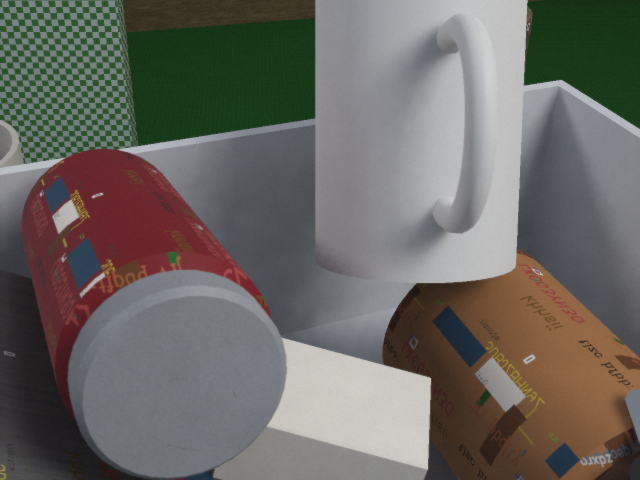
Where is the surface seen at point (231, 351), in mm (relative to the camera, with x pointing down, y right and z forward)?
(29, -23, 224)

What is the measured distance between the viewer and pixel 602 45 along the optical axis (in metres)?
3.470

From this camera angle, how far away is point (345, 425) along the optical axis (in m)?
0.266

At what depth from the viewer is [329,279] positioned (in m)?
0.435

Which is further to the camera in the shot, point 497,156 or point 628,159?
point 628,159

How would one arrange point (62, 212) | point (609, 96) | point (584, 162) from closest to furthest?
point (62, 212), point (584, 162), point (609, 96)

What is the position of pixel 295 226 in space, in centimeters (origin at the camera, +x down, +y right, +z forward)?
(-0.6, -1.2, 40.9)

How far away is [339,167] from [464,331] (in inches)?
3.23

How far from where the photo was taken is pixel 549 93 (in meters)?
0.426

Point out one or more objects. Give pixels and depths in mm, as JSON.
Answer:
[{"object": "jar", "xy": [148, 319], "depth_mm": 212}, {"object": "box", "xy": [340, 423], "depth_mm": 266}]

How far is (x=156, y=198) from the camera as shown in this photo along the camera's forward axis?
27.8 centimetres

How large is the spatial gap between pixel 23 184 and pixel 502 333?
0.198 metres

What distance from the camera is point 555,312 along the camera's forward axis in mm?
327

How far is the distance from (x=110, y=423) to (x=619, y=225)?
0.274 meters

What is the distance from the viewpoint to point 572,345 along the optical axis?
0.310 meters

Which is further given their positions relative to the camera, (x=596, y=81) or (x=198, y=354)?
(x=596, y=81)

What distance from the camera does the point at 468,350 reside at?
0.325 m
